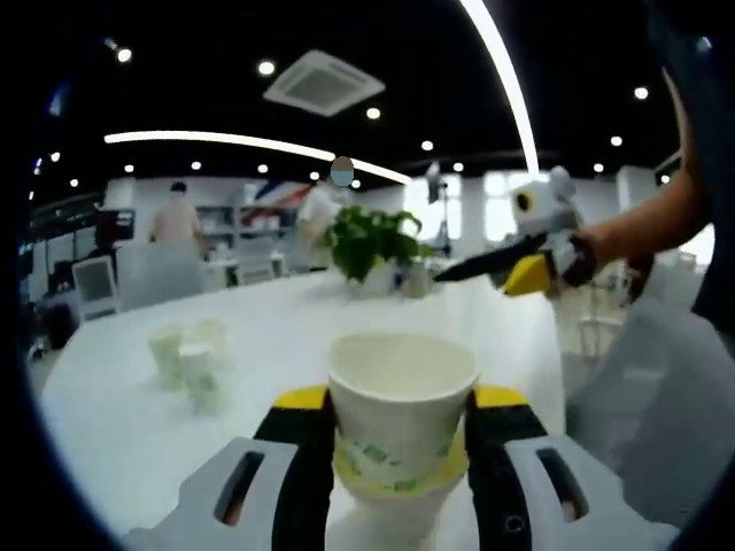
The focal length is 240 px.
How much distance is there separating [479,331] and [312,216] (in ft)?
4.238

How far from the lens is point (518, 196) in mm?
274

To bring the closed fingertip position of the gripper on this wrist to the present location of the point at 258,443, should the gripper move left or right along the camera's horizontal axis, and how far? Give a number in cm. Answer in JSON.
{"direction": "left", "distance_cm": 4.2}

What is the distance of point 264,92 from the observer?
162.9 centimetres

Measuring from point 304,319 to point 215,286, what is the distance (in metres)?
2.352

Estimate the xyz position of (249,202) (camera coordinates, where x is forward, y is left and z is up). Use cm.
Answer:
(453.0, 313.7, 175.8)

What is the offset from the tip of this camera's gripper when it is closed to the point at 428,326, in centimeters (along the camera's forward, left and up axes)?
(39.0, -8.1, -4.4)

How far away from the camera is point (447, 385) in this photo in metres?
0.106

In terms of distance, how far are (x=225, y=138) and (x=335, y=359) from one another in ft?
12.924

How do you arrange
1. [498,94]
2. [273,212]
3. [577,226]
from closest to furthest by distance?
[577,226] < [498,94] < [273,212]

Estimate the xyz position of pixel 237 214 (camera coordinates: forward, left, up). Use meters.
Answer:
(4.311, 3.302, 1.456)

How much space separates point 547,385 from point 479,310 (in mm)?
358

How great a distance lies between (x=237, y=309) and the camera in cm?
63.1

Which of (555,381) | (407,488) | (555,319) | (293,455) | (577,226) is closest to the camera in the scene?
(293,455)

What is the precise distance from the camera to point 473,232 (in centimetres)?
525.5

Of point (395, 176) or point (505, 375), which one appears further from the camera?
point (395, 176)

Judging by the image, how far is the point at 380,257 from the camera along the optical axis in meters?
0.760

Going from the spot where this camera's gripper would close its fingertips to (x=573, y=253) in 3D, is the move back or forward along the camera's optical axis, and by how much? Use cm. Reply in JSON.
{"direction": "forward", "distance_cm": 8.2}

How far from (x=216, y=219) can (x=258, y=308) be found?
15.576 ft

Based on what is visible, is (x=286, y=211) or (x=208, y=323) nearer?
(x=208, y=323)

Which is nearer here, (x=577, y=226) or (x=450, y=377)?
(x=450, y=377)

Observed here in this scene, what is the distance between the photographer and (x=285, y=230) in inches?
201.08

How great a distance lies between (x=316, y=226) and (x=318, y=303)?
0.888m

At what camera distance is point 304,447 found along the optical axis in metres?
0.065

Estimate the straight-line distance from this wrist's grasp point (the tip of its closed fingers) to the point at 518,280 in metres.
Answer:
0.136

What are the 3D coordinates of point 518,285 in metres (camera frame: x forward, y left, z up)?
(0.187, -0.106, -0.002)

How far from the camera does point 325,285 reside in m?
1.001
